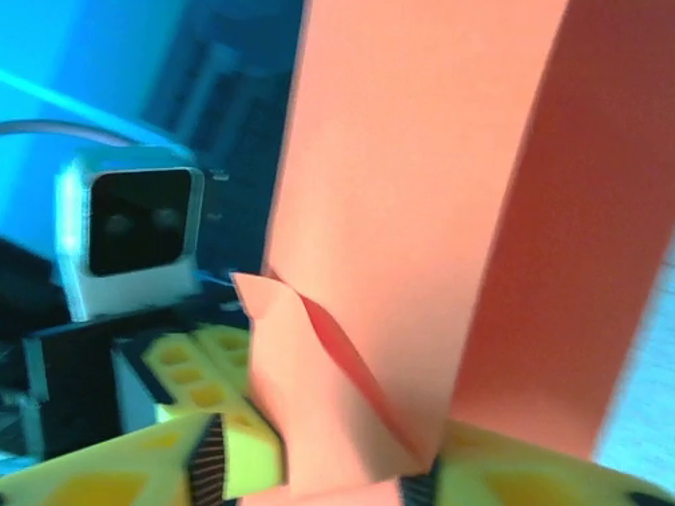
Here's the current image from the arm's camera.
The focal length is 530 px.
| sensor-to-spot at (242, 63) distance | 69.8 cm. |
| range to the spot at (416, 214) | 8.1 cm. |
| distance camera to the spot at (334, 267) | 10.2 cm. |
| the spot at (75, 333) depth estimate | 18.0 cm. |
| further back: the spot at (415, 414) or the spot at (95, 180) | The spot at (95, 180). |
